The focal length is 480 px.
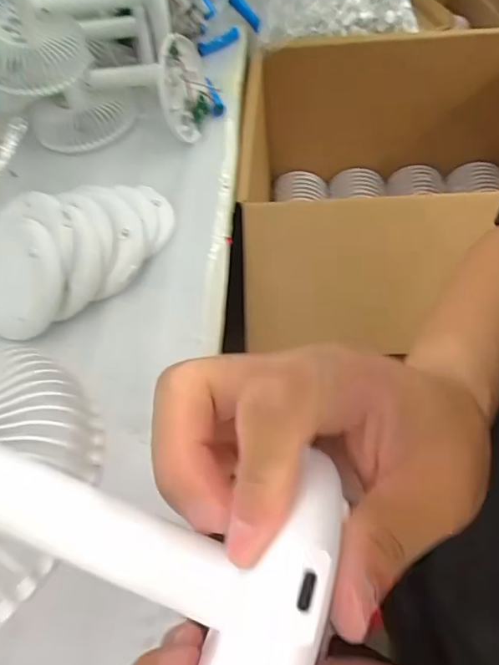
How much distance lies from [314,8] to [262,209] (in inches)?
15.93

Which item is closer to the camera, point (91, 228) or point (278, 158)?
point (91, 228)

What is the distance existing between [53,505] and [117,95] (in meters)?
0.575

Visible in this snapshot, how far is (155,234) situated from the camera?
1.618 feet

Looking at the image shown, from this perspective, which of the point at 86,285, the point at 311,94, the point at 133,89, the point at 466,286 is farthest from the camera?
the point at 311,94

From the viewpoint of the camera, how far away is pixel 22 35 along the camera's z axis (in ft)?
1.674

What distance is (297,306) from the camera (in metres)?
0.578

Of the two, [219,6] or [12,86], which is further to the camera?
[219,6]

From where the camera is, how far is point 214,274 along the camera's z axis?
47.3 centimetres

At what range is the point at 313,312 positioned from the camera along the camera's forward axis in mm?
578

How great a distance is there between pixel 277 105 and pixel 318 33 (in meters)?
0.124

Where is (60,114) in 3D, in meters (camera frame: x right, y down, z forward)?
(-0.229, -0.265, 0.584)

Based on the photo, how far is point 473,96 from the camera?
789 millimetres

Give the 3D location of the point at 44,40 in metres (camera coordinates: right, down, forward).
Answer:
(-0.224, -0.320, 0.527)

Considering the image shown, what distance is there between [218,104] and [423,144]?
0.449m

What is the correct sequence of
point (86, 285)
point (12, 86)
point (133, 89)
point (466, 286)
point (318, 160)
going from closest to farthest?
1. point (466, 286)
2. point (86, 285)
3. point (12, 86)
4. point (133, 89)
5. point (318, 160)

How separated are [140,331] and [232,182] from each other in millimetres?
211

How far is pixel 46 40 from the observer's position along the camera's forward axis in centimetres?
52.9

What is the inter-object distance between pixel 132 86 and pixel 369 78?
1.258 feet

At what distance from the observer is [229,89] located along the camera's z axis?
0.670 m

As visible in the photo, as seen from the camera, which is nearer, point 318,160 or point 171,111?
point 171,111

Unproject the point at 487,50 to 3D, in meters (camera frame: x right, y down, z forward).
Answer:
(0.364, -0.431, 0.728)

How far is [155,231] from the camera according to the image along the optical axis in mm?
494
